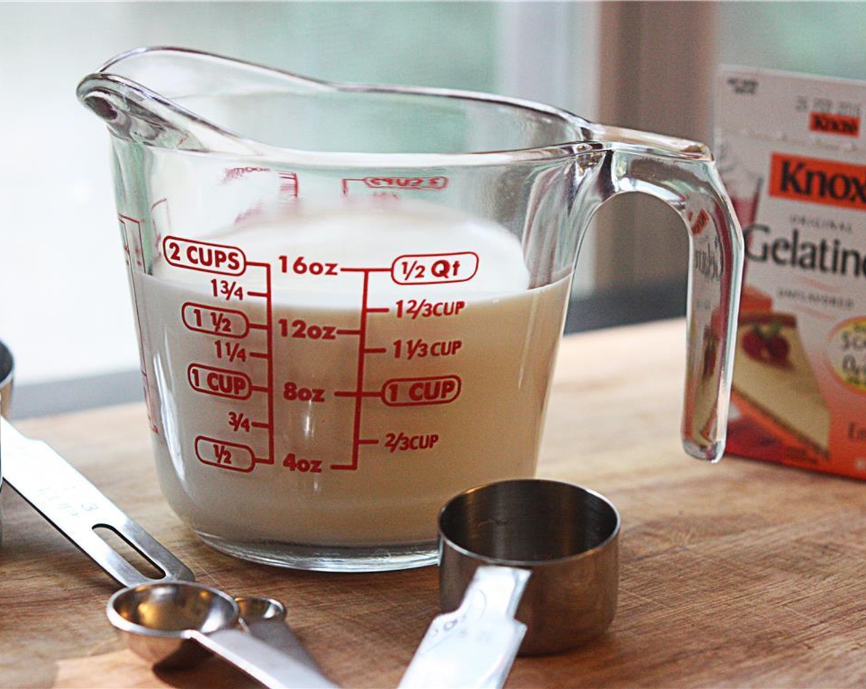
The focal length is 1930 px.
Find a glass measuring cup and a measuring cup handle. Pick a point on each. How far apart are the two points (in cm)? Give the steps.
Glass measuring cup: pixel (369, 293), depth: about 47.1 cm
Measuring cup handle: pixel (707, 265), depth: about 50.2 cm
Difference in the image plane: about 8.7 cm
Depth difference = 50.2 - 47.1 = 3.1 cm
Straight-line distance = sqrt(difference in the image plane^2 + depth difference^2) = sqrt(8.7^2 + 3.1^2) = 9.2 cm
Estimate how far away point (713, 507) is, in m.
0.570
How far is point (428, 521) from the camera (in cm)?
49.9
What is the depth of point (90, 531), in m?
0.513
